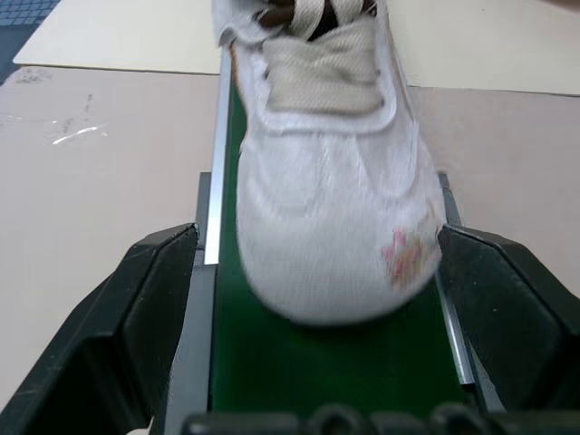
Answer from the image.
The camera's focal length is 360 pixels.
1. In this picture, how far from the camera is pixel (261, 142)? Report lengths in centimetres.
11.0 cm
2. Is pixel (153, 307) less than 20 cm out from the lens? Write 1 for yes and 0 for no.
1
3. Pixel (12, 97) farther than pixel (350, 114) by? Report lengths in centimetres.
16.0 cm
